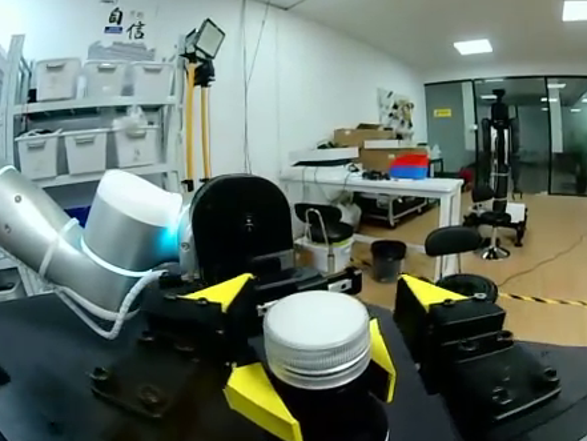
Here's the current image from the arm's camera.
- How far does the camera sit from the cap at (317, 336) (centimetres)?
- Looks like 8 centimetres.
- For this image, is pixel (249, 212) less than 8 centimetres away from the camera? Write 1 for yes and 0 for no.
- 0
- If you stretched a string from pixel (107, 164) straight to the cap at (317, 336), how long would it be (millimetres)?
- ~1696 millimetres
